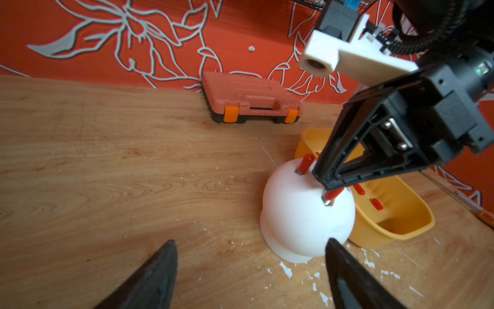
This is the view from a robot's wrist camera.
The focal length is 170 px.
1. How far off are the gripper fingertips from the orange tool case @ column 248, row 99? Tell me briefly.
The separation between the fingertips and the orange tool case @ column 248, row 99 measures 39.4 cm.
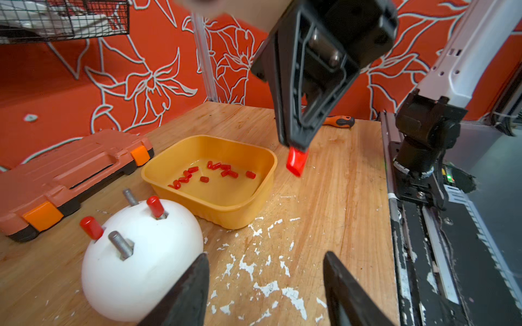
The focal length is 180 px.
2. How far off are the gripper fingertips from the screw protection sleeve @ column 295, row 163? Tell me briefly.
The separation between the fingertips and the screw protection sleeve @ column 295, row 163 measures 6.5 cm.
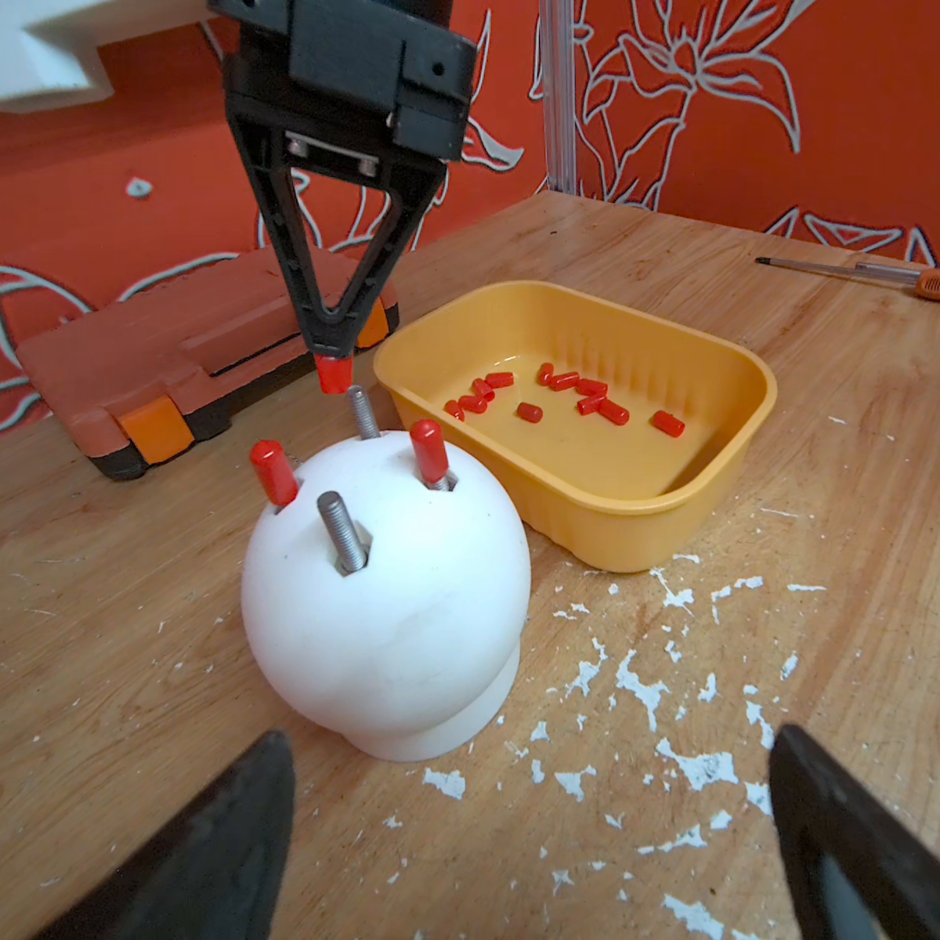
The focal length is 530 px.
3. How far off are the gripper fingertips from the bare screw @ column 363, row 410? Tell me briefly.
The separation between the fingertips and the bare screw @ column 363, row 410 measures 14.6 cm.
